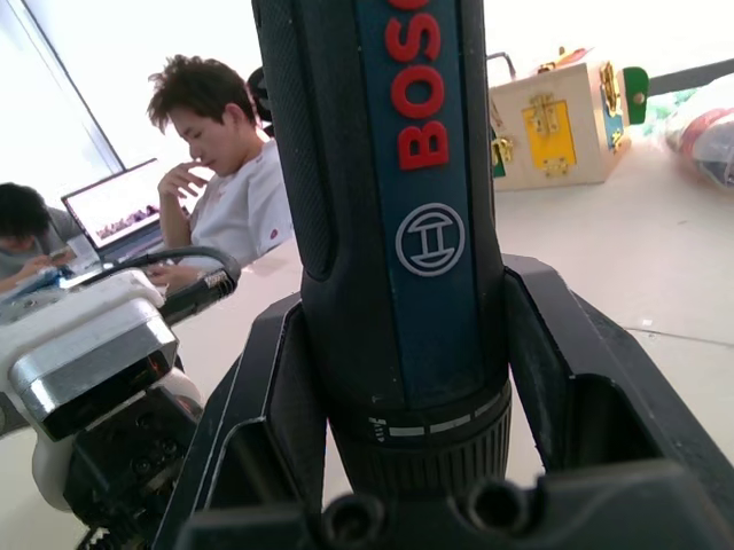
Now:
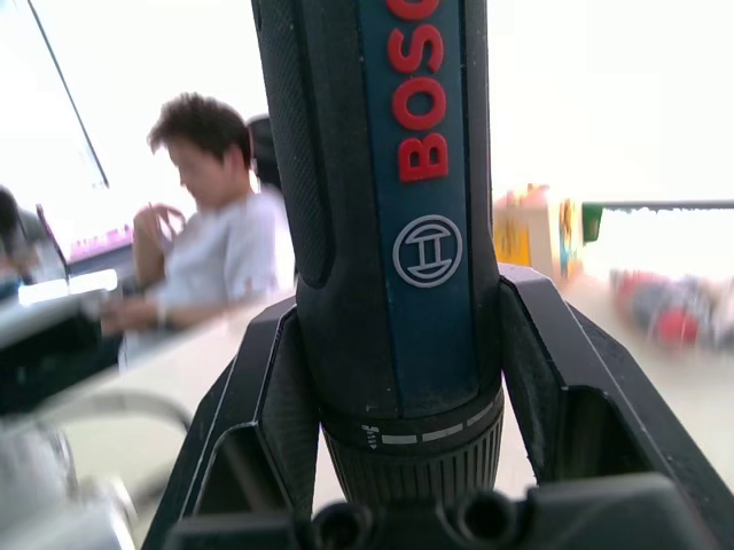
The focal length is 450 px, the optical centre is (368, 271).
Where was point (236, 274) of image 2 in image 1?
[261, 228]
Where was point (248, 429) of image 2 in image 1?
on the gripper
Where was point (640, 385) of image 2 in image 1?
on the gripper
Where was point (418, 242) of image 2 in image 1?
moved
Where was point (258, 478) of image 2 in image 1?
on the gripper
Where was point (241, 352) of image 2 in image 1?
on the gripper
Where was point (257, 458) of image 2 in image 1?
on the gripper
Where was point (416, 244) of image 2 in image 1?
moved
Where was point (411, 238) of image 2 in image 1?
moved
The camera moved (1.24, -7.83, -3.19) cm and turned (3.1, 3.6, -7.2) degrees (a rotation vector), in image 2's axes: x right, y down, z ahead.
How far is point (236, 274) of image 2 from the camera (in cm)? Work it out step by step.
In image 1: (261, 228)
Lens distortion: small
With the camera's turn undone = (261, 228) rotated by (-3.1, -3.6, 7.2) degrees = (236, 237)
Disparity in y = 237 − 274 = -37 px
Pixels from centre = 237 − 271 = -34 px
Depth = (focal length × move down − pixels from centre × move ahead) / disparity = (450 × (-7.83) − (-34) × (-3.19)) / (-37) = (-3523.5 − 108.46) / (-37) = -3631.96 / (-37) = 98.2 cm
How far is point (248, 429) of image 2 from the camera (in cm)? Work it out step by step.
In image 1: it moves with the camera, so can't triangulate
Estimated depth ≈ 6.0 cm
